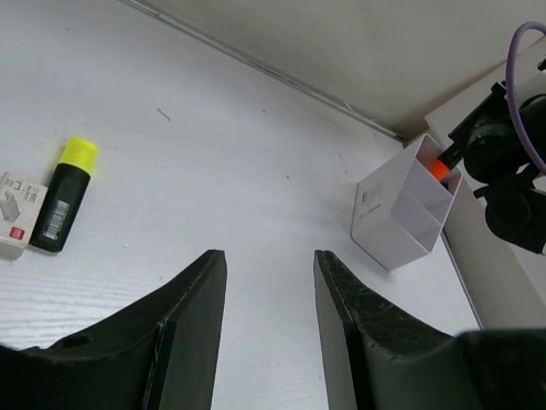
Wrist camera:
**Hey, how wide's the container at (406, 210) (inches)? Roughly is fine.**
6 inches

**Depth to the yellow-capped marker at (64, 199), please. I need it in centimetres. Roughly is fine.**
33 centimetres

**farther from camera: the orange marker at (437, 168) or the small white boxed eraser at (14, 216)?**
the orange marker

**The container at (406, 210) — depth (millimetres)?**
615 millimetres

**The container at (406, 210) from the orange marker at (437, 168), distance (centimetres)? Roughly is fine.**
9 centimetres

